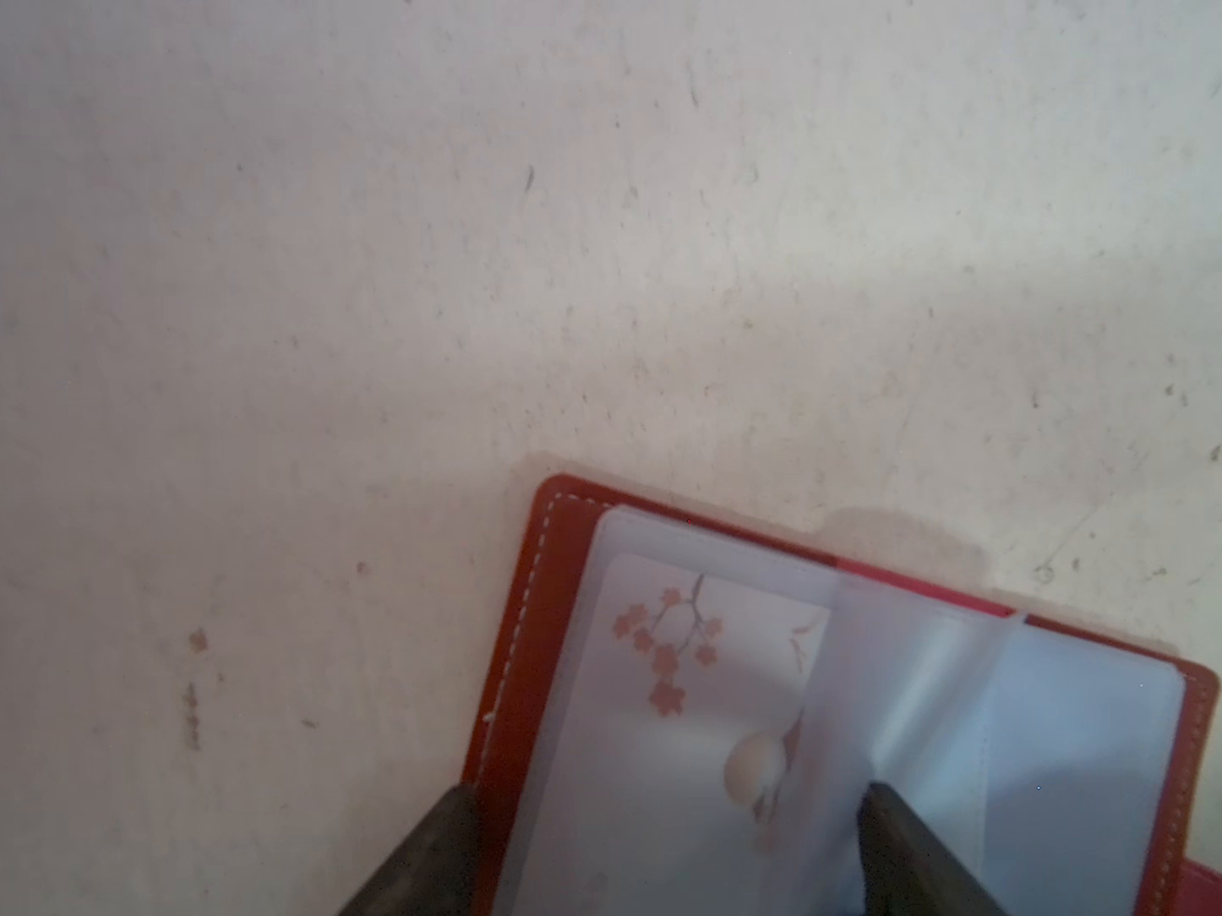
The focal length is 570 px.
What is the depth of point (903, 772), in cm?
10.8
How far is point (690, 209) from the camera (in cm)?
10.2
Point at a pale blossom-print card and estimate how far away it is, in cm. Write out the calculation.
Pixel: (649, 826)
Edge pixels: (546, 776), (770, 828)
Size in the image = sqrt((770 - 546)^2 + (828 - 776)^2) = 230 px
Actual size ≈ 4.1 cm
Depth = focal length * actual size / size in the image = 570 * 4.1 / 230 = 10.2 cm
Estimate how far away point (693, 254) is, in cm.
10.2
